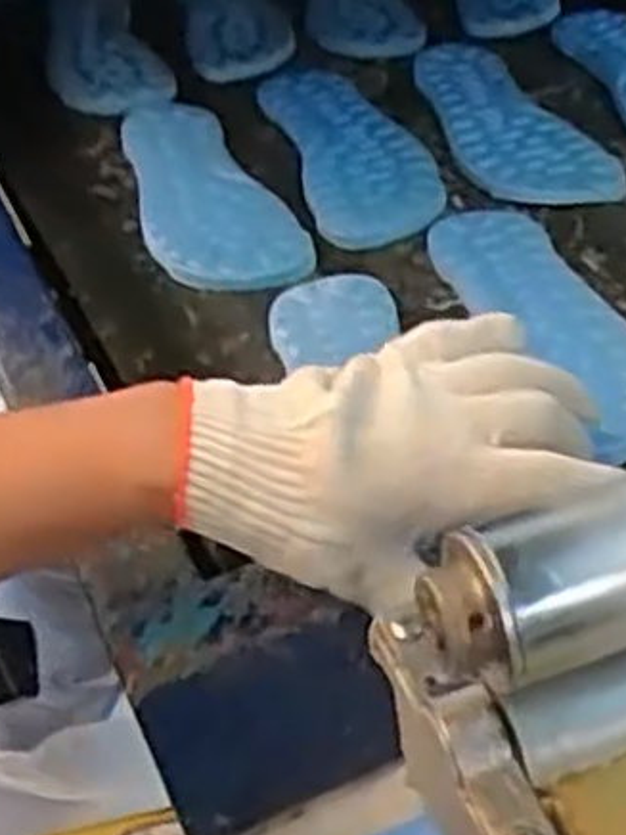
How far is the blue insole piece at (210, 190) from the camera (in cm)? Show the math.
Edges: (129, 111), (273, 288)
Actual span ≈ 13.8 cm
Span in the image = √((273 - 129)² + (288 - 111)²) = 228 px
Focal length ≈ 1300 px
Distance from the camera = focal length · actual span / span in the image = 1300 · 13.8 / 228 = 78.7 cm
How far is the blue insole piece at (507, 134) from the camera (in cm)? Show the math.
Edges: (423, 49), (605, 203)
Actual span ≈ 15.3 cm
Span in the image = √((605 - 423)² + (203 - 49)²) = 238 px
Distance from the camera = focal length · actual span / span in the image = 1300 · 15.3 / 238 = 83.6 cm
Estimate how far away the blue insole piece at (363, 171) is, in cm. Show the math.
Edges: (312, 69), (395, 243)
Actual span ≈ 12.0 cm
Span in the image = √((395 - 312)² + (243 - 69)²) = 193 px
Distance from the camera = focal length · actual span / span in the image = 1300 · 12.0 / 193 = 80.8 cm
